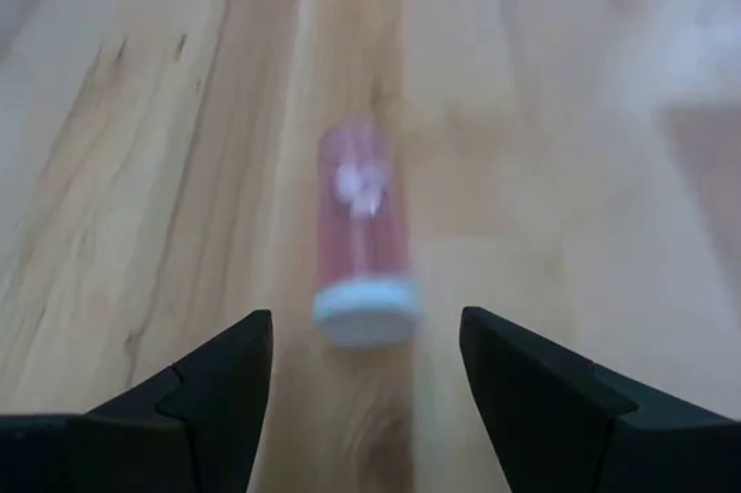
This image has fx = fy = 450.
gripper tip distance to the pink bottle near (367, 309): 8 mm
